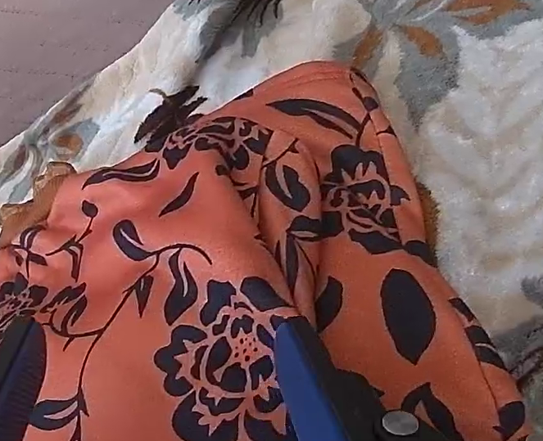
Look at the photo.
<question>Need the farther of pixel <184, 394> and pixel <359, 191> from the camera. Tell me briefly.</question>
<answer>Of pixel <184, 394> and pixel <359, 191>, the more distant from the viewpoint is pixel <359, 191>.</answer>
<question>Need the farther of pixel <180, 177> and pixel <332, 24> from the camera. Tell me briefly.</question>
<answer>Of pixel <180, 177> and pixel <332, 24>, the more distant from the viewpoint is pixel <332, 24>.</answer>
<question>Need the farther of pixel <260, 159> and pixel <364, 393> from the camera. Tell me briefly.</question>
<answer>Of pixel <260, 159> and pixel <364, 393>, the more distant from the viewpoint is pixel <260, 159>.</answer>
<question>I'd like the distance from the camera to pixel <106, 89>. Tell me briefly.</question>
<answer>The camera is separated from pixel <106, 89> by 0.406 meters.</answer>
